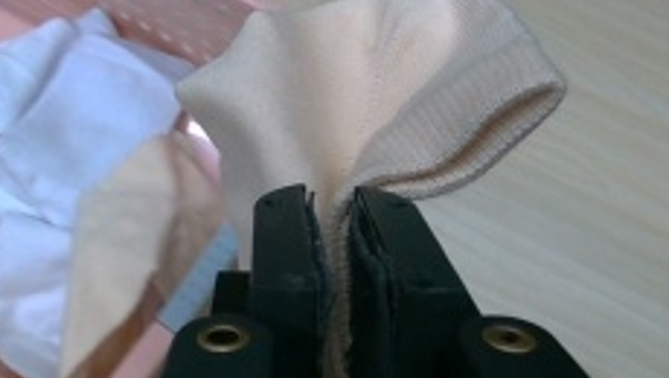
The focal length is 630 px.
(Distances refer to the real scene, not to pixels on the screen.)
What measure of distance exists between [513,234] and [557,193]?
3.5 centimetres

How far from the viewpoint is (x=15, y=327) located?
28.3 cm

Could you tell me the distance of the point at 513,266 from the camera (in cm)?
33.1

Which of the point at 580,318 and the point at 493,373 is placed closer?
the point at 493,373

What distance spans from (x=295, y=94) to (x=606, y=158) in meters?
0.276

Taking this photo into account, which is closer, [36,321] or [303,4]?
[36,321]

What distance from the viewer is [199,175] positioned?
1.026ft

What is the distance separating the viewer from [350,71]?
0.134 metres

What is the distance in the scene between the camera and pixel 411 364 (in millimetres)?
79

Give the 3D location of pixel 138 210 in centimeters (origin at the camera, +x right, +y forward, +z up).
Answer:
(-8.5, 26.6, -0.9)

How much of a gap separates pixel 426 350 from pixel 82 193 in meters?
0.243

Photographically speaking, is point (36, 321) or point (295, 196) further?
point (36, 321)

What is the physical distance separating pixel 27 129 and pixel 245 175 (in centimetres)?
21.1

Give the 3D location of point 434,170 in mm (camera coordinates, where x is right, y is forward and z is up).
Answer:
(18, 118, 3)

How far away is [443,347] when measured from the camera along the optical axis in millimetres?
79

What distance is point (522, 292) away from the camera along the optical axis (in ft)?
1.071

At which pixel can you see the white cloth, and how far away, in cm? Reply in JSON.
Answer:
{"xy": [47, 120], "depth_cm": 30.6}

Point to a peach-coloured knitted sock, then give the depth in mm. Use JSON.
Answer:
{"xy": [388, 88], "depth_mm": 131}

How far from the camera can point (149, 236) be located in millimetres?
250
